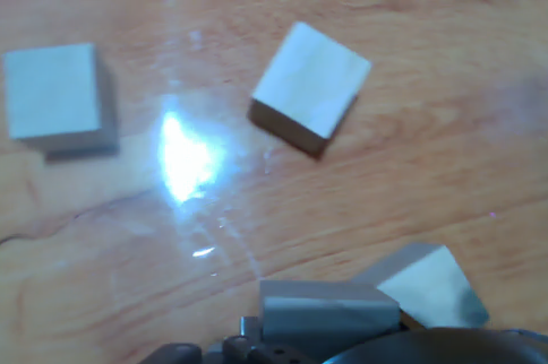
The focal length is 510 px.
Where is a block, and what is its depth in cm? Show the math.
Location: (315, 75)
Edge pixels: (280, 135), (335, 41)
Span in pixels = sqrt((335 - 280)^2 + (135 - 41)^2) = 109 px
True span ≈ 6.4 cm
Distance = focal length * true span / span in pixels = 510 * 6.4 / 109 = 29.9 cm
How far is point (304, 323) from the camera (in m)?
0.18
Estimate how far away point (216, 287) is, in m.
0.33
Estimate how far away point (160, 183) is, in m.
0.33
